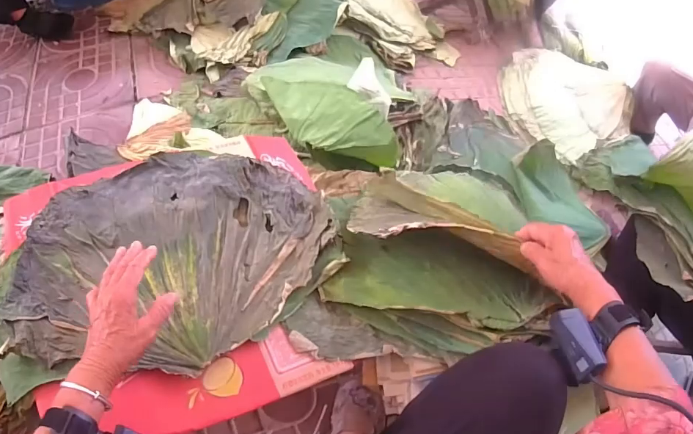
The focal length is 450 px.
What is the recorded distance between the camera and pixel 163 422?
1.418 ft

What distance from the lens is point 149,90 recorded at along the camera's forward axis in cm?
101.4

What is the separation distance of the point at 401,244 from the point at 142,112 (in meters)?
0.712

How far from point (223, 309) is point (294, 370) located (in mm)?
114

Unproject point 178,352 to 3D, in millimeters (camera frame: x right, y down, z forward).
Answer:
(-189, 150, 464)

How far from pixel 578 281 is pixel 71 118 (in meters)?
1.084

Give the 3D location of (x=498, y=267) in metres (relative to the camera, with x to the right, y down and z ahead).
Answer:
(0.223, 0.071, 0.630)

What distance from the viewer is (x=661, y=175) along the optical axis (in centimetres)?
51.5

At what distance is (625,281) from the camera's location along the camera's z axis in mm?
681

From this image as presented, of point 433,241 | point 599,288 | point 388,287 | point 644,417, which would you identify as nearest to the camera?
point 644,417

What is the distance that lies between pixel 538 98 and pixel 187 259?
3.605 ft

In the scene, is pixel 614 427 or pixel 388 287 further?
pixel 388 287

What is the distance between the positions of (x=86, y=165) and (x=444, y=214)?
68.9cm

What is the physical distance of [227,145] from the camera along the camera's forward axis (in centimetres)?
68.0

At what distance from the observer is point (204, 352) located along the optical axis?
0.465 meters

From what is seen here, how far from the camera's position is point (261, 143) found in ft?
2.340

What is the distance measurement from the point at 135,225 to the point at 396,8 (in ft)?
3.696

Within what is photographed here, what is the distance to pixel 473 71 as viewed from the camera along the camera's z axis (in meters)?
1.343

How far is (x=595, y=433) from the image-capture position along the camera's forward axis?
0.330 meters

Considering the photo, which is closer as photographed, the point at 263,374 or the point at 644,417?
the point at 644,417

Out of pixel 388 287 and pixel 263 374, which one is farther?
pixel 388 287

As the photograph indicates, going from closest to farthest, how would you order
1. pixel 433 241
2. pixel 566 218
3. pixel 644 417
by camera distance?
pixel 644 417 < pixel 433 241 < pixel 566 218

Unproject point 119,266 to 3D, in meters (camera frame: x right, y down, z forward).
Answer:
(-0.231, 0.047, 0.416)
